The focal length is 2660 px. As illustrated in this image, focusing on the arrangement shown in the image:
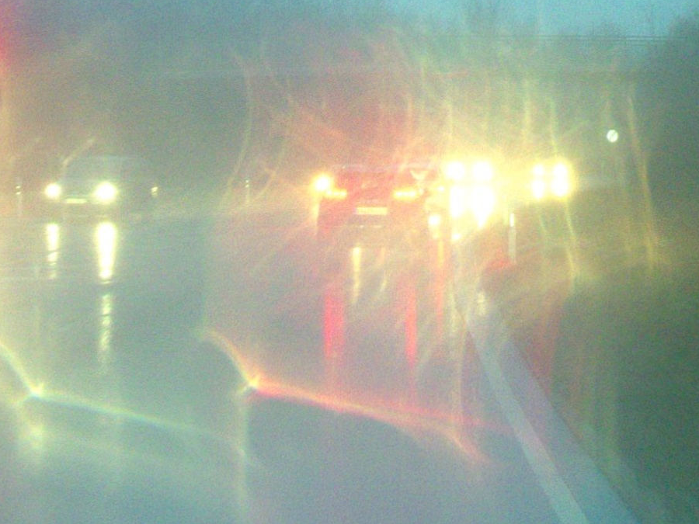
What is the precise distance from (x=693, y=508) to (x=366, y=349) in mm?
29123

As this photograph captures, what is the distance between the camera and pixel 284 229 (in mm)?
41665

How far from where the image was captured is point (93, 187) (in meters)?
66.7

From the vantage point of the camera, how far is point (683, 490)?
43.9 feet

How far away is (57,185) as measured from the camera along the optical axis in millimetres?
69747

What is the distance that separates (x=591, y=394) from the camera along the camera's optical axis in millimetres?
18013

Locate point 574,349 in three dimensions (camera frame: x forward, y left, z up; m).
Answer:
(22.82, -1.92, -0.75)

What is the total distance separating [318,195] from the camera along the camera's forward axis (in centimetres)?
4171

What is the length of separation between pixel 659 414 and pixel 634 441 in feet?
6.22

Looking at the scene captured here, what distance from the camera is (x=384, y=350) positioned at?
1647 inches

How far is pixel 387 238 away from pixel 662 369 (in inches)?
839

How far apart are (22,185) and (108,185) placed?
3.97 metres

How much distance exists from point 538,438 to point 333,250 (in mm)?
26672

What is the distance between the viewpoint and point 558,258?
42.8 meters

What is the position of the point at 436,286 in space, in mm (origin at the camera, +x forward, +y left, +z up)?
(41662, -1358, -371)

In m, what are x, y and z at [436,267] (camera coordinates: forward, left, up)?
(41.58, -1.35, -0.08)

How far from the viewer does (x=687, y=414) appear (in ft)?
55.2

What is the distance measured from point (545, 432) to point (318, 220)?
26215 mm
